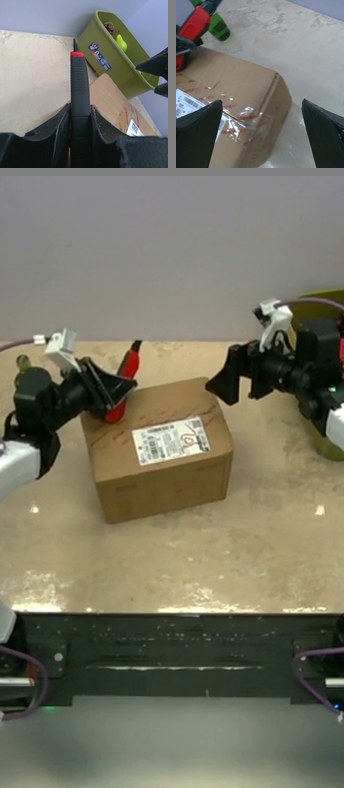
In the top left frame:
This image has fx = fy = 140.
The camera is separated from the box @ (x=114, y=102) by 9.7 inches.
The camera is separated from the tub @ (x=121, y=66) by 19.3 inches.
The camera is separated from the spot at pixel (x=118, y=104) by 9.8 inches.
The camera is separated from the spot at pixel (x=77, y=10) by 20.2 inches.
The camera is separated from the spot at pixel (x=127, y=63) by 18.6 inches.
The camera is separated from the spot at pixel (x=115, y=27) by 27.2 inches.
